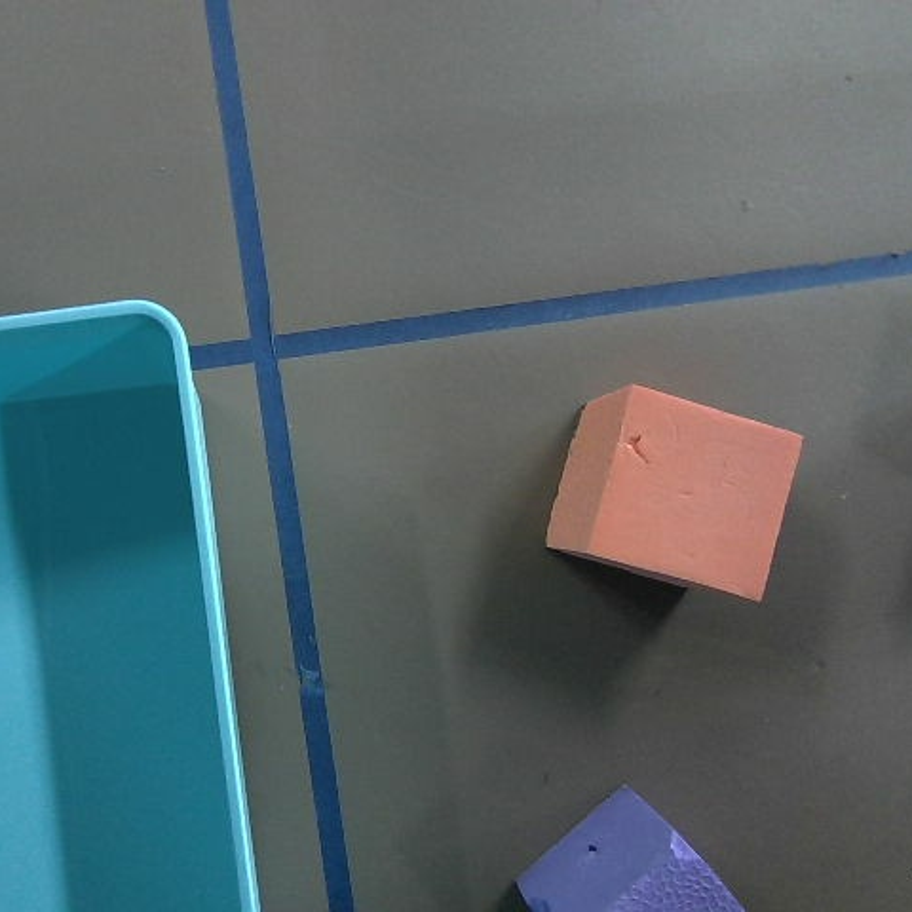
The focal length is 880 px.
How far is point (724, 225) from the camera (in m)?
0.369
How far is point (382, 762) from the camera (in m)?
0.358
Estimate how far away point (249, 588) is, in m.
0.359
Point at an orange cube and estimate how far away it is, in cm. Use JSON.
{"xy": [673, 494], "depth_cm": 30.5}
